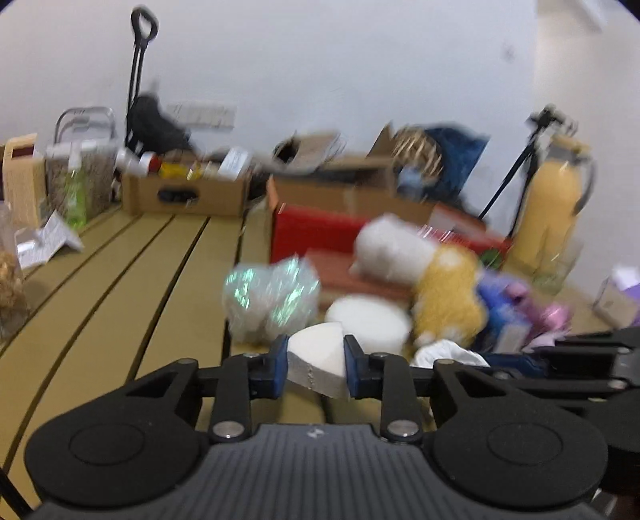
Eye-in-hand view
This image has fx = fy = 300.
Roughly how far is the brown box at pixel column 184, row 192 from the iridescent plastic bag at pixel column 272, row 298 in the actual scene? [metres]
0.337 m.

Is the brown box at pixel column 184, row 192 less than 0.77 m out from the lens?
Yes.

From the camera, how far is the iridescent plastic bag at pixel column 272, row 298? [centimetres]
19.3 cm.

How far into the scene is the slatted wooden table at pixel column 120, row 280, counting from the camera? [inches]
10.0 in.

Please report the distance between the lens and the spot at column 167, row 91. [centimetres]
82.6 cm.

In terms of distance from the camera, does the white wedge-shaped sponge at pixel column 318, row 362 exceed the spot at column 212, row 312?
No.

